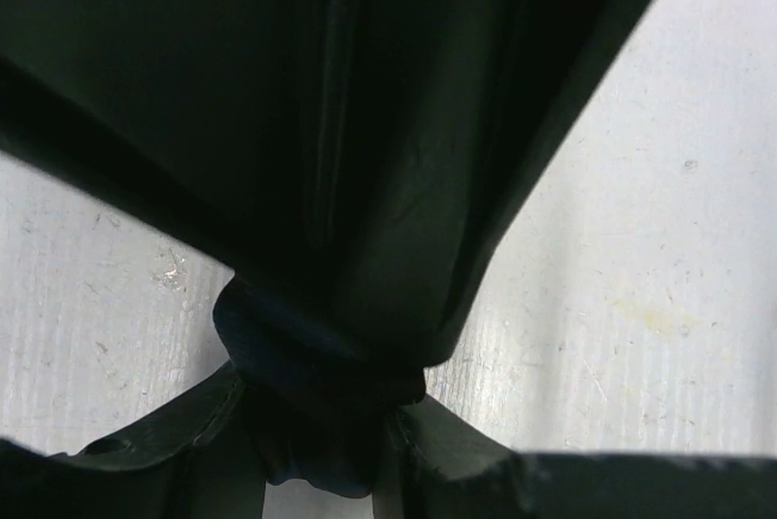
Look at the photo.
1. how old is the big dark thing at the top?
i can't tell its age from a photo.
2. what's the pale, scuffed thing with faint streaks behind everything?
a white, worn flat surface
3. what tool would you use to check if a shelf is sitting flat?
a spirit level
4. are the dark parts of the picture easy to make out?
no, they're very dark and underexposed
